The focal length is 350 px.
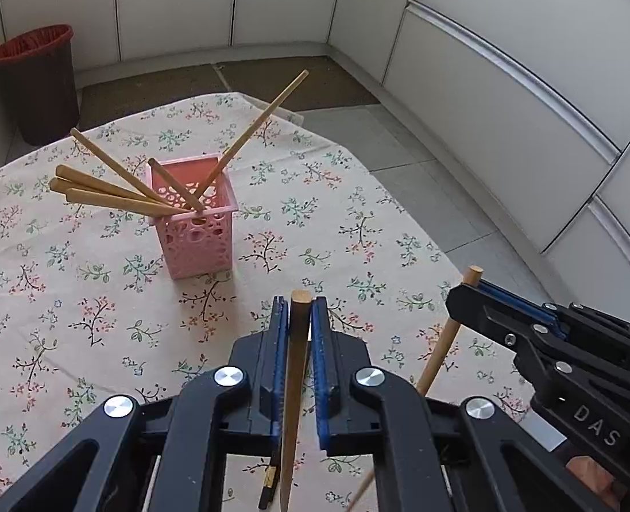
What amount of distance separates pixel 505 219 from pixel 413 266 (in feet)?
1.913

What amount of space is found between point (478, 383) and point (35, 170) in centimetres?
63.8

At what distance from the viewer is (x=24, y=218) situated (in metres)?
0.345

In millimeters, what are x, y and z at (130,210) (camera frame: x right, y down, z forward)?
(-129, -30, 222)

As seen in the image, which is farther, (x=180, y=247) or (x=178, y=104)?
(x=178, y=104)

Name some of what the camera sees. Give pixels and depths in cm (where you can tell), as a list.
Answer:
- wooden chopstick [294, 420]
- pink basket [199, 242]: 31.7 cm
- floral tablecloth [73, 305]: 30.5 cm

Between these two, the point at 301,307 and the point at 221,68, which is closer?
the point at 301,307

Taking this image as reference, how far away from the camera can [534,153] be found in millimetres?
673

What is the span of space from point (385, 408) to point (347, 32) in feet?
4.453

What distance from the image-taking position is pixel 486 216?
908 millimetres

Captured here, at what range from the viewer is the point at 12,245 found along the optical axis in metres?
0.322

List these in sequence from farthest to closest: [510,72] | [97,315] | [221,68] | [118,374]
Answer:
[221,68], [510,72], [97,315], [118,374]

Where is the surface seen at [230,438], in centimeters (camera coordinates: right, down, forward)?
(-1.8, 4.0, 6.9)

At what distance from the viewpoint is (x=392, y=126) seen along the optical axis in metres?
1.084

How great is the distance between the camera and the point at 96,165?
413mm

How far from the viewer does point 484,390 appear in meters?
0.335

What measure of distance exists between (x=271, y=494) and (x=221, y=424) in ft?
0.786

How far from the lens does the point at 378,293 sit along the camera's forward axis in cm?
38.8
